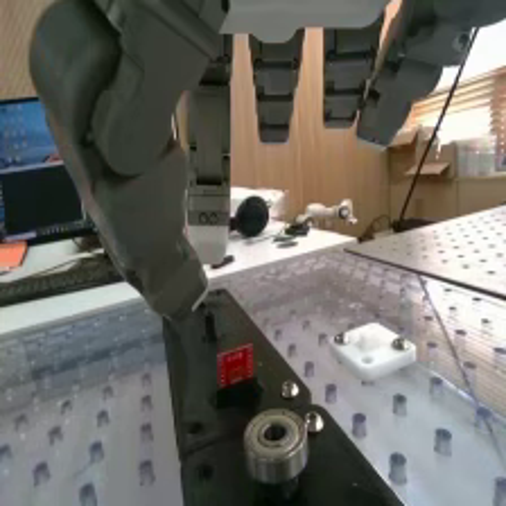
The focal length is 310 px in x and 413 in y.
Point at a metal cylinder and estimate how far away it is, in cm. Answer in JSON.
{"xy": [276, 448], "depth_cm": 10.8}
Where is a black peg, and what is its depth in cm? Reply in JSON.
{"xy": [211, 326], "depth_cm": 22.9}
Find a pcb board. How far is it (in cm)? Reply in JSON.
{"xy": [236, 364], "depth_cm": 16.3}
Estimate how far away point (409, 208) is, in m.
2.943
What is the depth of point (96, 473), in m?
0.144
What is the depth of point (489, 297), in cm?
24.2
